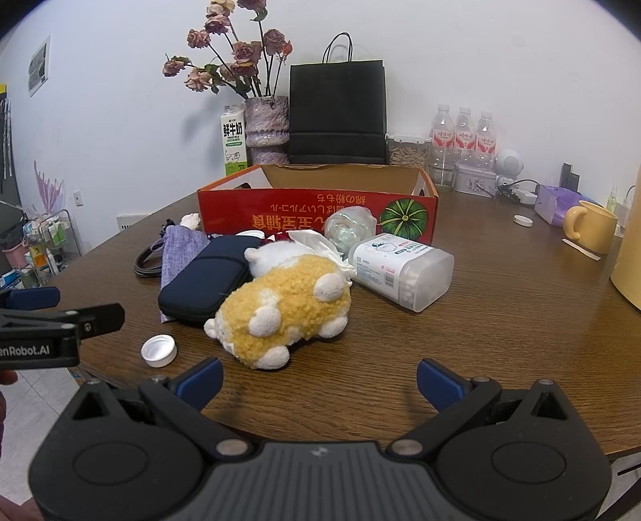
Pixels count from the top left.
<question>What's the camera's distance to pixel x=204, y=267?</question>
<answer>27.4 centimetres.</answer>
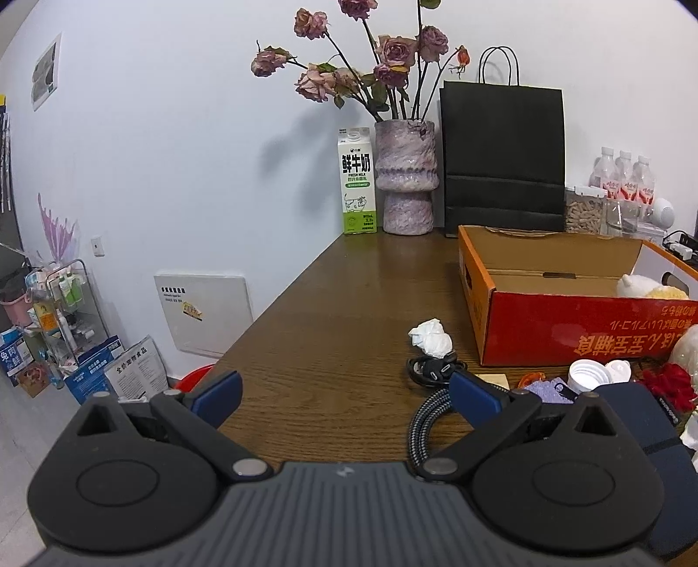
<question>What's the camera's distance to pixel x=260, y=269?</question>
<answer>94.8 centimetres.</answer>
